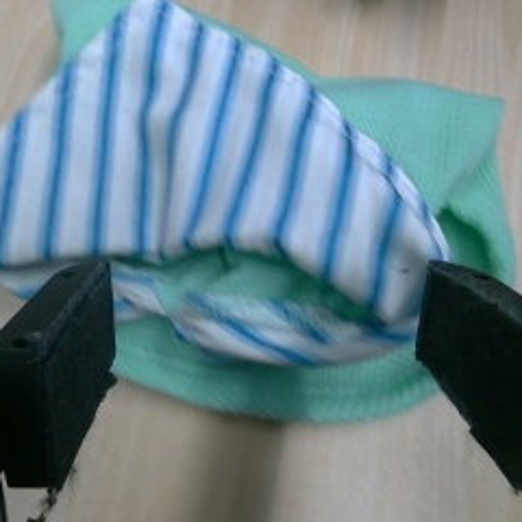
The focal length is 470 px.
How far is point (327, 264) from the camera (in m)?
0.125
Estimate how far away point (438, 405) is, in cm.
15.7
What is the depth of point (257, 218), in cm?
12.9
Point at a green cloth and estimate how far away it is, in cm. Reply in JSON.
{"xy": [431, 125], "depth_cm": 16.0}
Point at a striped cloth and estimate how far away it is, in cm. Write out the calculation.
Pixel: (179, 166)
Endpoints: (164, 315), (287, 70)
Apparent size = √((287 − 164)² + (315 − 70)²) = 274 px
Real size ≈ 8.0 cm
Distance from the camera = focal length × real size ÷ apparent size = 470 × 8.0 ÷ 274 = 13.7 cm
